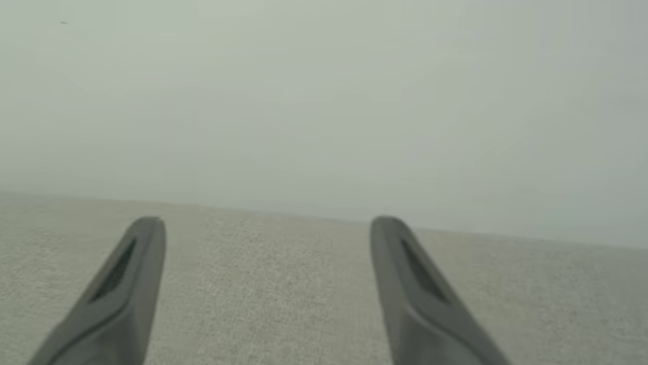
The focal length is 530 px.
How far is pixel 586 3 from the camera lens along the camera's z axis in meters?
0.525

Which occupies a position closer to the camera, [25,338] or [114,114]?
[25,338]

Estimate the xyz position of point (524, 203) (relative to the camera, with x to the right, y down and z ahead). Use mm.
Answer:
(222, 24, 611)

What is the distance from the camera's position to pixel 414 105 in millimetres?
593

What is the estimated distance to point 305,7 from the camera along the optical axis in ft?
1.887

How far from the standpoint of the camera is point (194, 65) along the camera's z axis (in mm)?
625

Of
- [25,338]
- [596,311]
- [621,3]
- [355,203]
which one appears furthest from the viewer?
[355,203]

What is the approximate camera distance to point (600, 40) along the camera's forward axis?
1.754 feet

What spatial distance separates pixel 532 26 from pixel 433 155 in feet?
0.537

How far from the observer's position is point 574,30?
0.536 metres

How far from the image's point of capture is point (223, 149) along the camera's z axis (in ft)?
2.169

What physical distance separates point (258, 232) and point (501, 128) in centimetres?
30.4

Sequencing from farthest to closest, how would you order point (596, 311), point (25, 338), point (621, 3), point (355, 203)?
point (355, 203)
point (621, 3)
point (596, 311)
point (25, 338)

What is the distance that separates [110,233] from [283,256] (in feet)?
0.524

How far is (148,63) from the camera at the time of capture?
636mm

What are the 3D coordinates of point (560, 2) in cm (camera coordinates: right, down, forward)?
(22.5, -17.2, 52.9)

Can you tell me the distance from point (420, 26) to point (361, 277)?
31.0cm

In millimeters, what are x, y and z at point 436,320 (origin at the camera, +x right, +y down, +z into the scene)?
(17, 21, 80)

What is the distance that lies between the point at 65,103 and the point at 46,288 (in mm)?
416

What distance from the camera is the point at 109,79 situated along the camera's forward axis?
25.79 inches

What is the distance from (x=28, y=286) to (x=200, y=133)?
0.343m

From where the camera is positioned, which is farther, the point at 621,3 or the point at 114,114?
the point at 114,114

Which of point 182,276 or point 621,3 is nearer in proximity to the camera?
point 182,276
